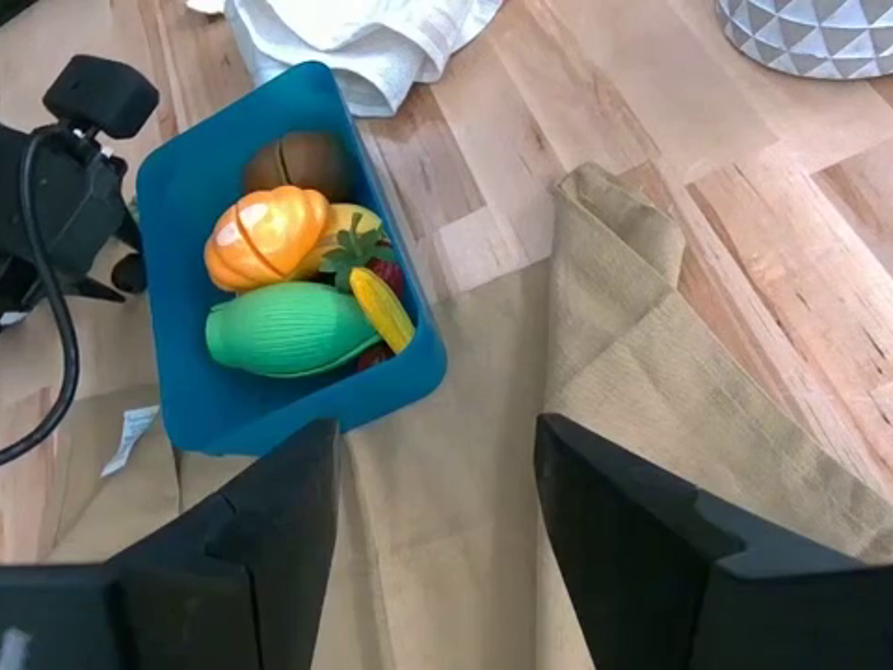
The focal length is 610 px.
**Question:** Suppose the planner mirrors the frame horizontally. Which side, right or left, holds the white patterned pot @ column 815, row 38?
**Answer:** Left.

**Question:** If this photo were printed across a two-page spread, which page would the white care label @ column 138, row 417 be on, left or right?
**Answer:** Left.

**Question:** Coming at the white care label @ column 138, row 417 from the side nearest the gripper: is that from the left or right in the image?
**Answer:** Right.

